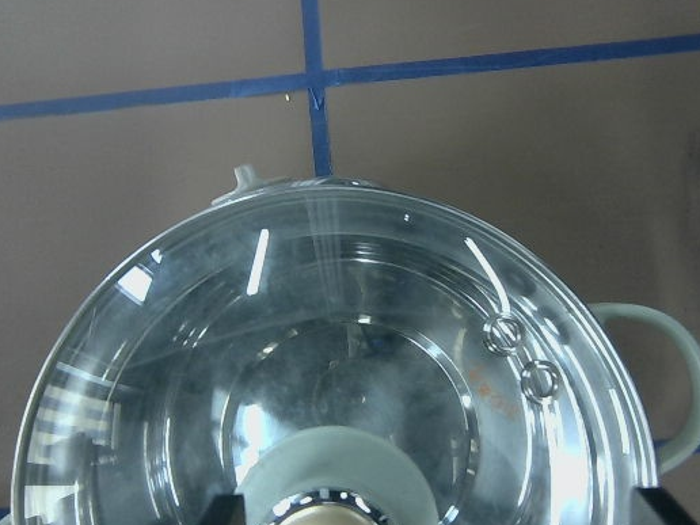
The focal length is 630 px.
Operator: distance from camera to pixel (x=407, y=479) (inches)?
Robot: 8.8 inches.
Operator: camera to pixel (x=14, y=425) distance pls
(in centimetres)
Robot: 38.0 centimetres.
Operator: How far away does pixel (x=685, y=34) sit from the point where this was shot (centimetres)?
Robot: 35.9 centimetres.
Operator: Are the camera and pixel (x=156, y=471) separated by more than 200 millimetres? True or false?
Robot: True.
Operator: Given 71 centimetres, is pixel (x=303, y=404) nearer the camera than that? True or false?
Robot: True.
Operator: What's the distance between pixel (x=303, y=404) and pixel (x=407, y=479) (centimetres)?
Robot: 8.8 centimetres.
